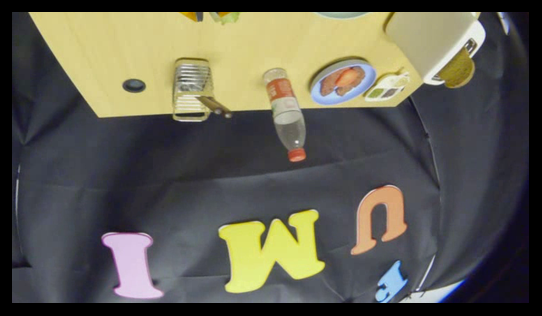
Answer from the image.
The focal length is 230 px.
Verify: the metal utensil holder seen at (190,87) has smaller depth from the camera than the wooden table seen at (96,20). No.
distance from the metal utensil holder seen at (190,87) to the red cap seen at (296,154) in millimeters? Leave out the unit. 266
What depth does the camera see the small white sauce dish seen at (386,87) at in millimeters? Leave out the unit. 685
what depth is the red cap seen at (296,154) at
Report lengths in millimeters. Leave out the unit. 460
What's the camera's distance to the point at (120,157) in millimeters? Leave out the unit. 642
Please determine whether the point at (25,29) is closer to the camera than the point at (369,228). Yes.
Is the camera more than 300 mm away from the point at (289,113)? Yes.
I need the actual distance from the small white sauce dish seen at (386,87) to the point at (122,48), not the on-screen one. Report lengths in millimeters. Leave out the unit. 798
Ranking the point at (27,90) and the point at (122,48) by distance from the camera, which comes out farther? point at (27,90)
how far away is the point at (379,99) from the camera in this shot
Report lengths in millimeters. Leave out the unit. 771
